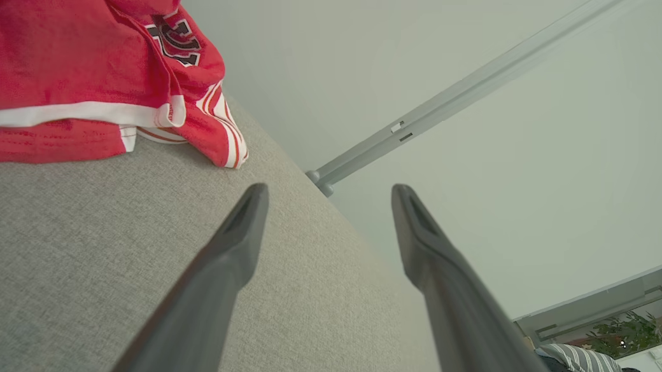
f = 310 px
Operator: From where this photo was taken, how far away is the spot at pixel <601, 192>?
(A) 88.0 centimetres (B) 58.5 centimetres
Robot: (A)
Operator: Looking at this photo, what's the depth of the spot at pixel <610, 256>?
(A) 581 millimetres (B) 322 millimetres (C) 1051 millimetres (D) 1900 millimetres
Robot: (C)
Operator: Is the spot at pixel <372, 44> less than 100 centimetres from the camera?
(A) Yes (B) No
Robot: (A)
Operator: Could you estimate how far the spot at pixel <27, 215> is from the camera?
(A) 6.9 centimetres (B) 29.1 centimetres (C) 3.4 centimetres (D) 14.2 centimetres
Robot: (D)
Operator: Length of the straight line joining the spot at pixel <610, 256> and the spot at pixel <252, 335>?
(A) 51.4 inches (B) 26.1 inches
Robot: (A)
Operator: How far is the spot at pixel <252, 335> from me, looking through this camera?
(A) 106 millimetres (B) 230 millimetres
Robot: (B)
